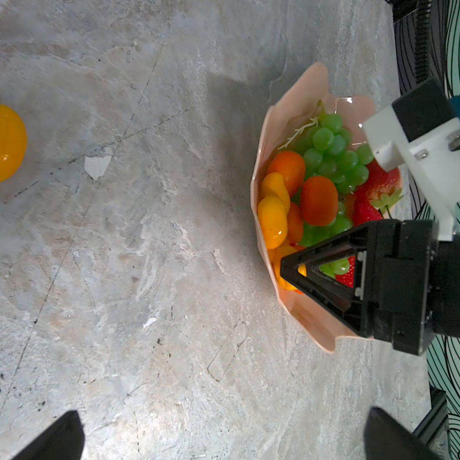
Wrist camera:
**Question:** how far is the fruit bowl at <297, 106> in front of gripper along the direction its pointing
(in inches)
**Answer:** roughly 9.4in

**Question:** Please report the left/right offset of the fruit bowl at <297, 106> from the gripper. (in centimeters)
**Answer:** right: 6.7cm

